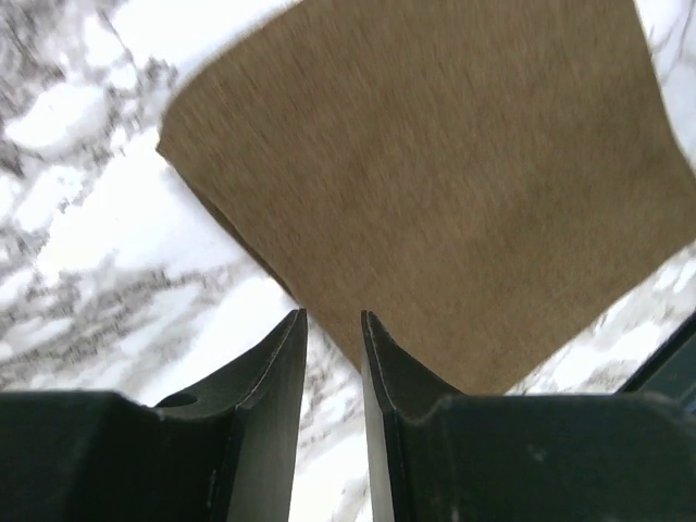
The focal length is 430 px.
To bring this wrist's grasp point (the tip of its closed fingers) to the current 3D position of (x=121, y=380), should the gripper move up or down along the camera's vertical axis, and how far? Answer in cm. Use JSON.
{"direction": "down", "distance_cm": 3.6}

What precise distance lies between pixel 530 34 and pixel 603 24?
0.151ft

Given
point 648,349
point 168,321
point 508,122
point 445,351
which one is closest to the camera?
point 168,321

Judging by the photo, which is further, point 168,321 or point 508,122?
point 508,122

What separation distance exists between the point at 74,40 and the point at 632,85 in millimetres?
277

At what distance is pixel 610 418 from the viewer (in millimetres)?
33

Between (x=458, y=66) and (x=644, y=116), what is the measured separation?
124 millimetres

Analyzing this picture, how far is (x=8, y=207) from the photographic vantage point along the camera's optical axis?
171mm

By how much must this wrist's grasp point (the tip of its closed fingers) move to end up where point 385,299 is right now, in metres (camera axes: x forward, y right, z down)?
(0.080, 0.025, -0.001)

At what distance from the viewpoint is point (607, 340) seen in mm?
302

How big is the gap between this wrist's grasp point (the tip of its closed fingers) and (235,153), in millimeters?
79

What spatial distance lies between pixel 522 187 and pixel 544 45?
0.074m

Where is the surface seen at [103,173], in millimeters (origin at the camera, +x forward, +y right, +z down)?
(178, -104, -39)

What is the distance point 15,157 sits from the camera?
167 millimetres

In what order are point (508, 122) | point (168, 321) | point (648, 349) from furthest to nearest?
point (648, 349) → point (508, 122) → point (168, 321)

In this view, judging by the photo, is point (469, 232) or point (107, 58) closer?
point (107, 58)

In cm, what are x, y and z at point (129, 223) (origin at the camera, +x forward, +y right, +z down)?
(18.7, -9.7, -1.9)

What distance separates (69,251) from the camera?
0.598ft

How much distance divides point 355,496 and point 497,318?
14.5 centimetres

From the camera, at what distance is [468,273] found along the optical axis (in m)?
0.239

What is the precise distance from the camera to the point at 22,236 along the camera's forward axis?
0.176 m

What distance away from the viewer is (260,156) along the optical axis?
0.174m

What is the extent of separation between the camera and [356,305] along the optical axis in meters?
0.225

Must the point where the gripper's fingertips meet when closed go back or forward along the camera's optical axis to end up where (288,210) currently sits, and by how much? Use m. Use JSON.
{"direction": "forward", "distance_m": 0.038}

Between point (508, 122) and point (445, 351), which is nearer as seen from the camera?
point (508, 122)

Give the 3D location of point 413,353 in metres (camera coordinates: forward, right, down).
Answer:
(0.241, 0.036, 0.050)
